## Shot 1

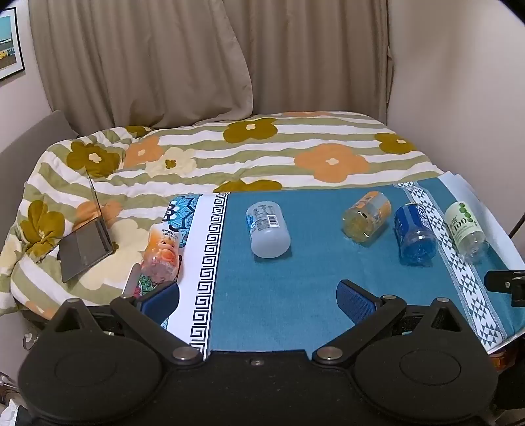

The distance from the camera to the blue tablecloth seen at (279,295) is 13.1 inches.
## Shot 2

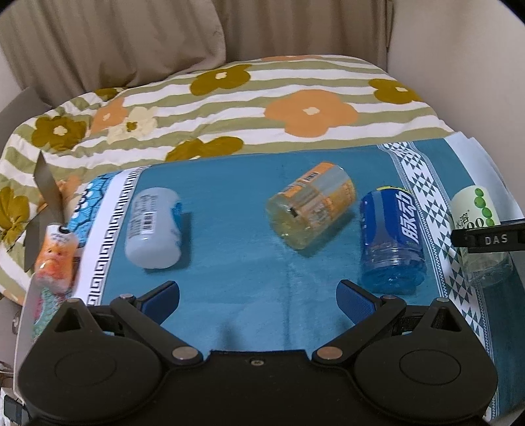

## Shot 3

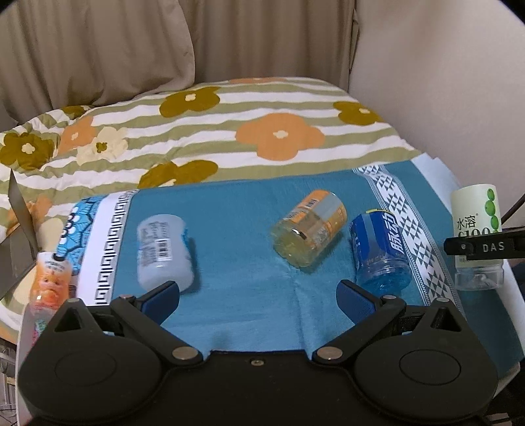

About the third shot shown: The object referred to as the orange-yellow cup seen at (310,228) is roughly 3.8 inches long.
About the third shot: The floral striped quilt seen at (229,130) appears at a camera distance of 30.7 inches.
